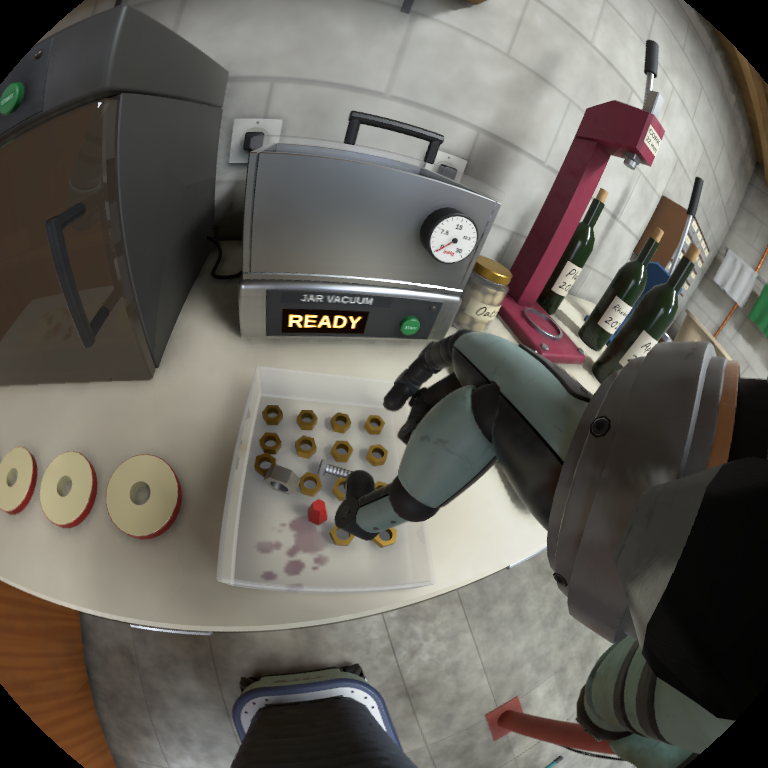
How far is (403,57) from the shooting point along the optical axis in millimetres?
278

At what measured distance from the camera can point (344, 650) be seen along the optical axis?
0.681 meters

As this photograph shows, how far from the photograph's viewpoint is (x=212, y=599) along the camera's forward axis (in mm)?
134

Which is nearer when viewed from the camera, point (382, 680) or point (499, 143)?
point (499, 143)

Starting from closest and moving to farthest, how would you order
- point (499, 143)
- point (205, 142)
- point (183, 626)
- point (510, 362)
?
point (510, 362) → point (183, 626) → point (205, 142) → point (499, 143)

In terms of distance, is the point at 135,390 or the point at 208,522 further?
the point at 135,390

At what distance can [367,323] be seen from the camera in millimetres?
330

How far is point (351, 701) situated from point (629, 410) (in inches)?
34.25

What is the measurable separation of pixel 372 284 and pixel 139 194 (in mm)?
249

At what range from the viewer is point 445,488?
8.0 cm

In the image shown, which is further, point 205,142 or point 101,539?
point 205,142

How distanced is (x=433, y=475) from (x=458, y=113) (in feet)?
2.083

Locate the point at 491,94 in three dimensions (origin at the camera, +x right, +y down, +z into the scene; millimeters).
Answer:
(212, -570, 347)

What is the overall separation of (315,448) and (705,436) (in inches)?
9.14

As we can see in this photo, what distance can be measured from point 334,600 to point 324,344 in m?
0.260

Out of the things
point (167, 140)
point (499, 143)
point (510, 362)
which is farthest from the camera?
point (499, 143)

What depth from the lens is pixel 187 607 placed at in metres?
0.123

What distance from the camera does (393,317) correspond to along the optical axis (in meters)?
0.333

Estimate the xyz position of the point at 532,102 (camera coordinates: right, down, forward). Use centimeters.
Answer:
(31.5, -59.7, 35.7)

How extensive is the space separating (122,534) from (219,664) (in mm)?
938

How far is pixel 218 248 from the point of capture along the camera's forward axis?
0.408 metres

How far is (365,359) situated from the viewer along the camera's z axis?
1.086 feet

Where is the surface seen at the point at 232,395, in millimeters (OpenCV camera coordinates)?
(-142, 11, 251)
